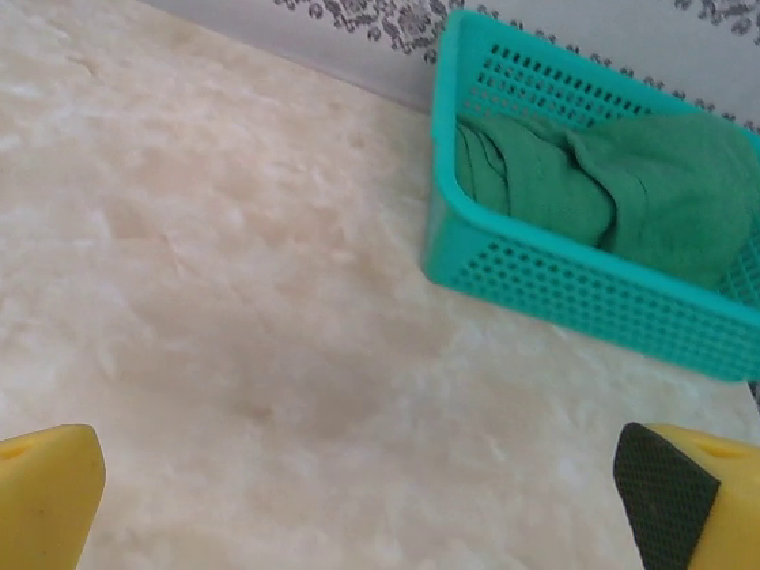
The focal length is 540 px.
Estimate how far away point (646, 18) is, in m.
0.48
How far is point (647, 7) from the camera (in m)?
0.47
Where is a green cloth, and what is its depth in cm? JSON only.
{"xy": [658, 192], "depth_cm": 37.5}
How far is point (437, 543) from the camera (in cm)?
28.1
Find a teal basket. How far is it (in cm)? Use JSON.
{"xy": [732, 332], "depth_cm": 35.8}
